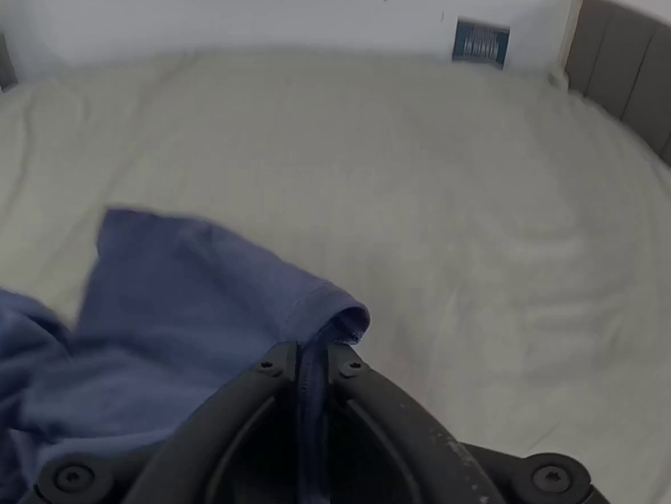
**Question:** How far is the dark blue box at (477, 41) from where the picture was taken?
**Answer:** 83.8 centimeters.

